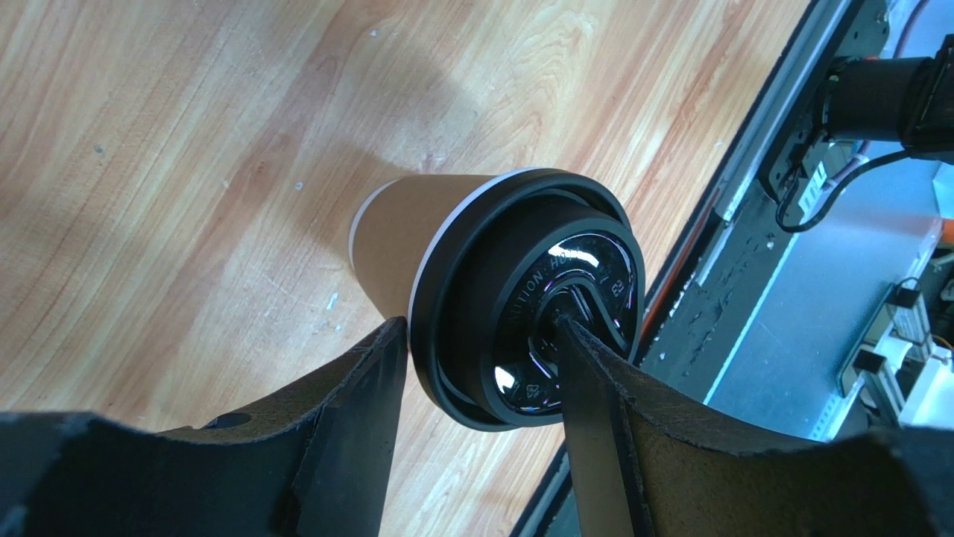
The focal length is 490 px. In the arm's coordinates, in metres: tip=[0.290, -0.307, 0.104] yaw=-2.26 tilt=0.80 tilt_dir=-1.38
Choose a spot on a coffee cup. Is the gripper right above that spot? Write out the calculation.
Coffee cup: pixel (393, 240)
Where the gripper would land: (481, 334)
Offset right in the picture ≈ -0.013 m
Offset up in the picture ≈ 0.025 m
Picture right, in the arm's axes = (cos(yaw), sin(yaw)) = (cos(-2.26), sin(-2.26)) = (-0.636, -0.772)
Picture up, in the arm's axes = (-sin(yaw), cos(yaw)) = (0.772, -0.636)
Move = offset right · picture right + offset up · picture up = -0.013 · (-0.636, -0.772) + 0.025 · (0.772, -0.636) = (0.028, -0.006) m
Goal = tip + move = (0.290, -0.307) + (0.028, -0.006) = (0.318, -0.313) m
Distance to move = √(0.028² + (-0.006)²) = 0.029 m
Lined up (within 0.02 m)? 0.029 ≥ 0.02, so no
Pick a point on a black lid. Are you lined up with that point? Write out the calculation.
Black lid: pixel (510, 280)
Where the gripper would land: (481, 334)
Offset right in the picture ≈ -0.003 m
Offset up in the picture ≈ 0.022 m
Picture right, in the arm's axes = (cos(yaw), sin(yaw)) = (cos(-2.26), sin(-2.26)) = (-0.636, -0.772)
Picture up, in the arm's axes = (-sin(yaw), cos(yaw)) = (0.772, -0.636)
Move = offset right · picture right + offset up · picture up = -0.003 · (-0.636, -0.772) + 0.022 · (0.772, -0.636) = (0.019, -0.012) m
Goal = tip + move = (0.290, -0.307) + (0.019, -0.012) = (0.309, -0.319) m
Distance to move = √(0.019² + (-0.012)²) = 0.022 m
Lined up (within 0.02 m)? 0.022 ≥ 0.02, so no
